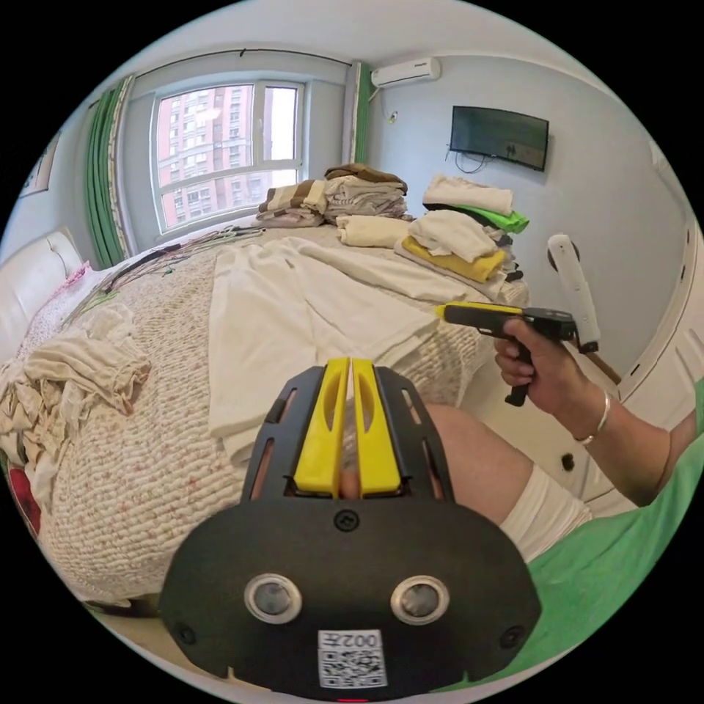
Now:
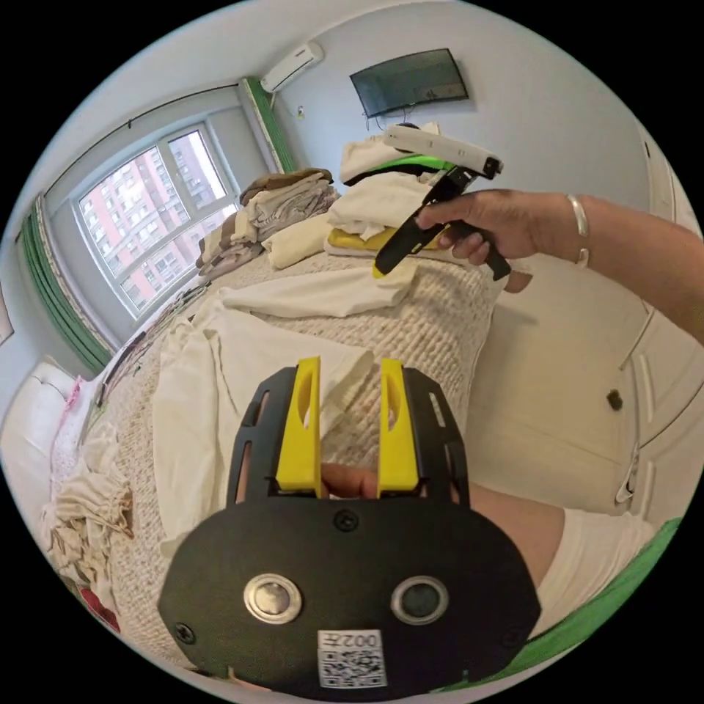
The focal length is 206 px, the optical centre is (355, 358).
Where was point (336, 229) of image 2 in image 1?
[412, 237]
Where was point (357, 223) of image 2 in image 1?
[432, 240]
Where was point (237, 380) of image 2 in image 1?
[324, 305]
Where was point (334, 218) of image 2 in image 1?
[416, 229]
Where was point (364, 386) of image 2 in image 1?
[430, 338]
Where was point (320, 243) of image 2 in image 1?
[392, 241]
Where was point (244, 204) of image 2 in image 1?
[328, 178]
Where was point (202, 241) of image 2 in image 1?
[271, 190]
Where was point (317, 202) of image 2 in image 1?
[387, 206]
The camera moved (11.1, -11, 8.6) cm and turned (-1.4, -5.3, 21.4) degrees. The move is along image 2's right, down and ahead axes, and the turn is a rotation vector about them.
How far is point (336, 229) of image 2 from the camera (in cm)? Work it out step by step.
In image 1: (412, 237)
Lens distortion: too large to triangulate
Depth ≈ 41.5 cm
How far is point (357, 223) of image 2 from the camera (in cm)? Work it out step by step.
In image 1: (432, 240)
Lens distortion: too large to triangulate
Depth ≈ 36.4 cm
